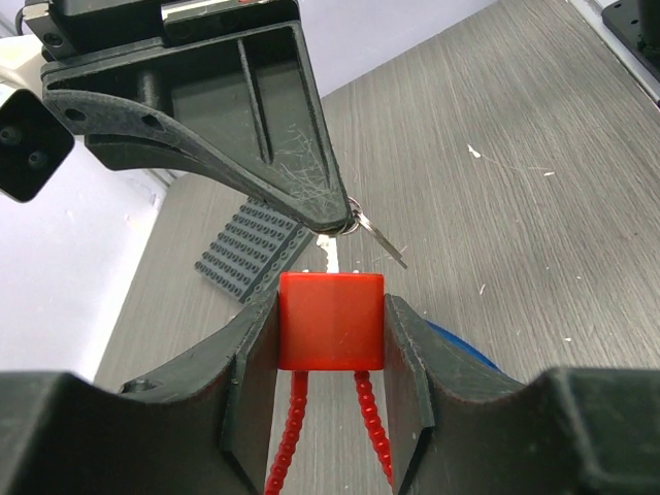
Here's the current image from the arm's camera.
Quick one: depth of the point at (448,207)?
17.0 in

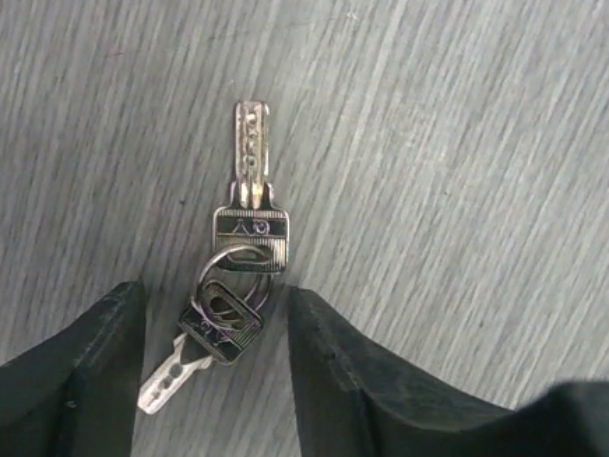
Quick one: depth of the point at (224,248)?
5.8 in

